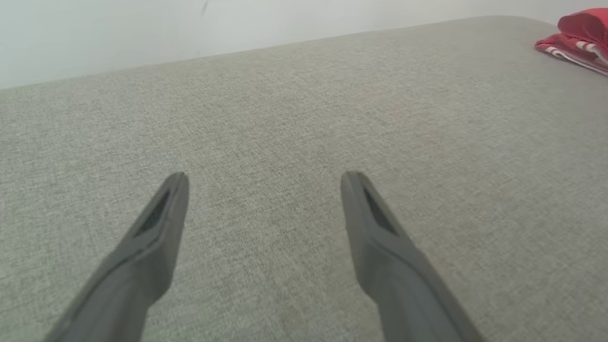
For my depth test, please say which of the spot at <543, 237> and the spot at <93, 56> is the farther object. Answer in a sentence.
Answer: Between the spot at <543, 237> and the spot at <93, 56>, the object deeper in the scene is the spot at <93, 56>.
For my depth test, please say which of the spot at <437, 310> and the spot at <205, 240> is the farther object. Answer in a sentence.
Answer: Between the spot at <437, 310> and the spot at <205, 240>, the object deeper in the scene is the spot at <205, 240>.
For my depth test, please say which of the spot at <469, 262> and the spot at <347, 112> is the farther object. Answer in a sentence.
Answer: Between the spot at <469, 262> and the spot at <347, 112>, the object deeper in the scene is the spot at <347, 112>.
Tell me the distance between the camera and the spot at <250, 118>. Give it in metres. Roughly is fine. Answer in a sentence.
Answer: Relative to the camera, the spot at <250, 118> sits at a depth of 0.23 metres.
